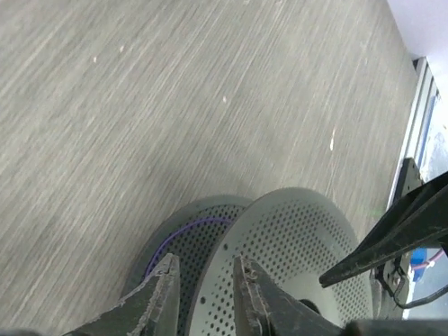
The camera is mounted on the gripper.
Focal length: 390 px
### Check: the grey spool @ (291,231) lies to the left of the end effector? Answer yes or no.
No

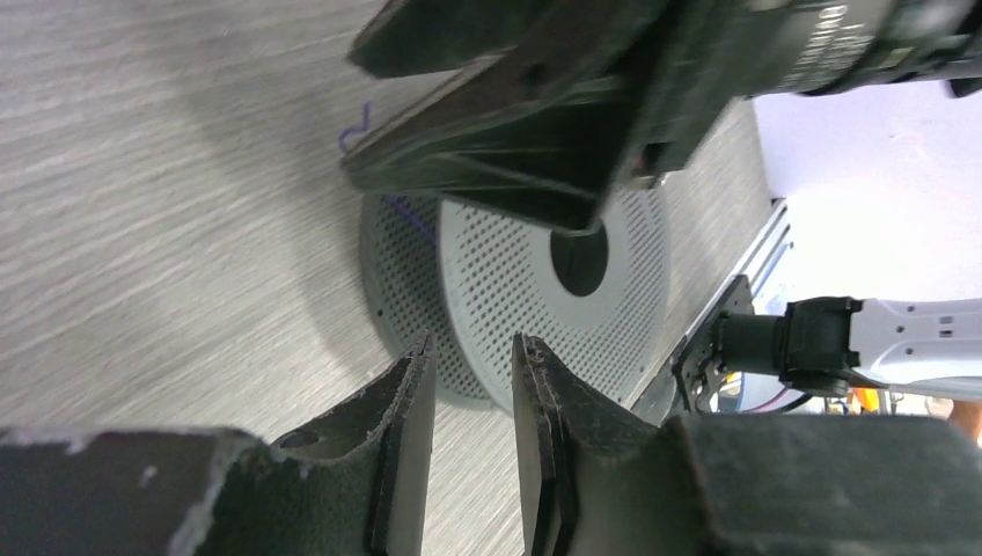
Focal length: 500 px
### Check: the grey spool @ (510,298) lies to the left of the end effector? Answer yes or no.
No

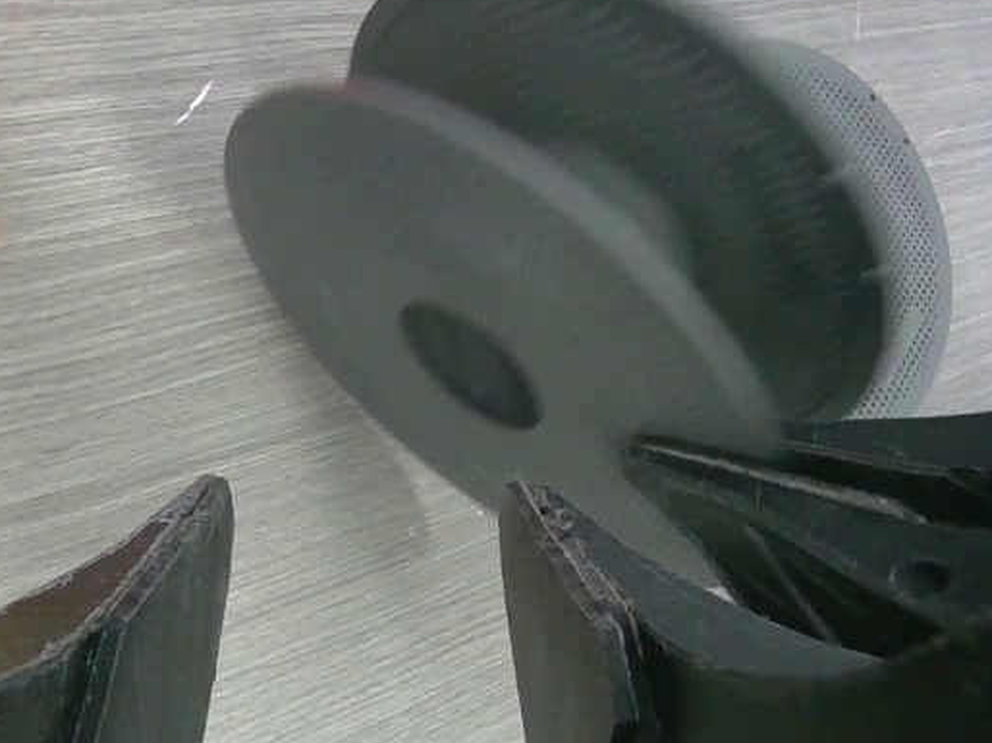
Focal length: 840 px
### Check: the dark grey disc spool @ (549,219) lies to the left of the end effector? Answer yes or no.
No

